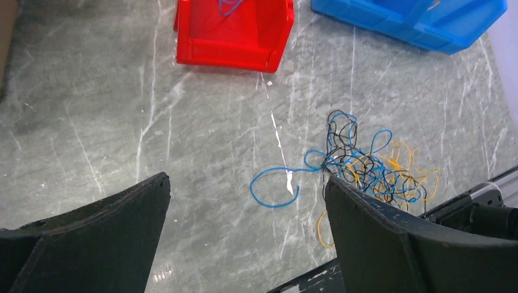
The approach-axis offset between the TCP and the blue bin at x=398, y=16 is 12.7 in.
